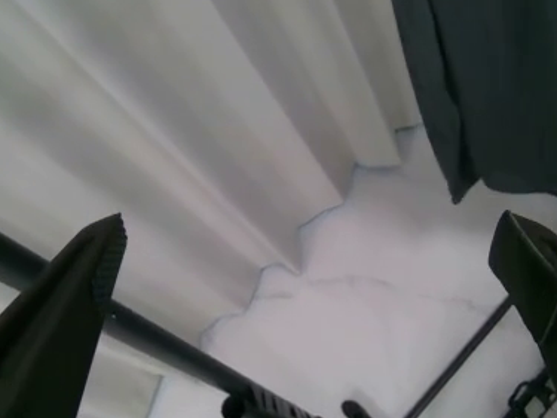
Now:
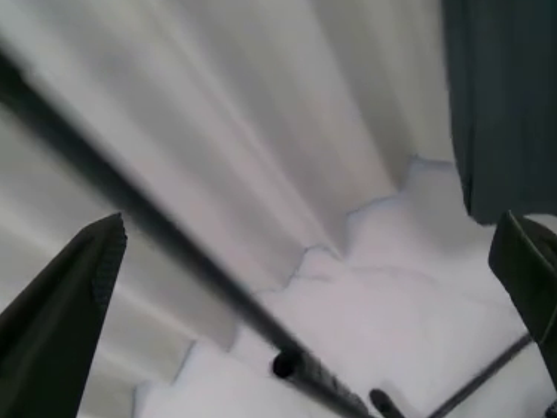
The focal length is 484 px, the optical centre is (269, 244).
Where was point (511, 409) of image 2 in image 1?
[479, 402]
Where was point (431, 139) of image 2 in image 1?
[370, 146]
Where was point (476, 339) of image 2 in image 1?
[437, 337]
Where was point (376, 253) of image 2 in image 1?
[332, 264]
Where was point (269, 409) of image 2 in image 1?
out of view
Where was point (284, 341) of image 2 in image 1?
[233, 383]
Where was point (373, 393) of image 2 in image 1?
[345, 404]
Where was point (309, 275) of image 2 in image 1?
[268, 295]
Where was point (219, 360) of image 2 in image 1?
[189, 392]
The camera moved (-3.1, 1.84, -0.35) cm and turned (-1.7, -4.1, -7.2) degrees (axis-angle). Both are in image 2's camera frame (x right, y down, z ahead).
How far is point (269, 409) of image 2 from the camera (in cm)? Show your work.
In image 1: out of view, so can't triangulate
Estimated depth ≈ 120.6 cm
